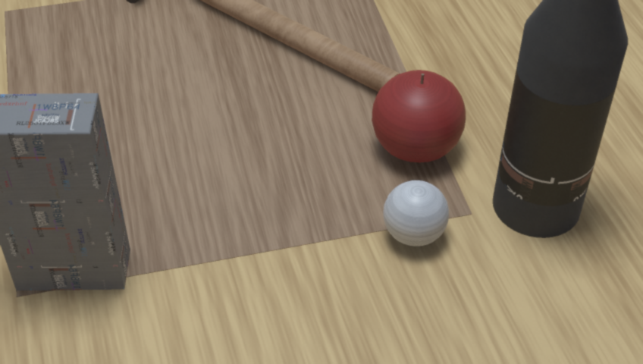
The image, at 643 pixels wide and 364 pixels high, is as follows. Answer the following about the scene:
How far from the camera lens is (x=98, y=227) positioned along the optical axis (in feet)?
2.499

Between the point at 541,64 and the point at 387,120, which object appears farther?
the point at 387,120

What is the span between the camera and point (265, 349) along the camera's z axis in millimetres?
778

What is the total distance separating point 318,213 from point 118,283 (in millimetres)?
179

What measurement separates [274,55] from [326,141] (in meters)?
0.134

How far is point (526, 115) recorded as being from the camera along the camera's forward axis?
777 mm

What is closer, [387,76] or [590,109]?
[590,109]

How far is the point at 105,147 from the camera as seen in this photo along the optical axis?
745 millimetres

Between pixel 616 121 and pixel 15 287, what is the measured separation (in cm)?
55.9

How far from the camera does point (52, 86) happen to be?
3.243 feet

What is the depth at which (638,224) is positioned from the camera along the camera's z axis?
0.868m

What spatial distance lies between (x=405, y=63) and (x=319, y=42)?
0.293 feet

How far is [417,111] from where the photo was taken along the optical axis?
33.97 inches

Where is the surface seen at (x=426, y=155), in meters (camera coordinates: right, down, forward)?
(0.091, -0.023, 0.883)

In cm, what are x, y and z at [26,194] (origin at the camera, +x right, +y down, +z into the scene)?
(-21.3, 0.9, 73.4)

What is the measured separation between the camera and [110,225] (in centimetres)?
76.0

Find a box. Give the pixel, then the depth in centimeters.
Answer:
(59,195), 73.5 centimeters

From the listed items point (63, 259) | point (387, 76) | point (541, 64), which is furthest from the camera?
point (387, 76)
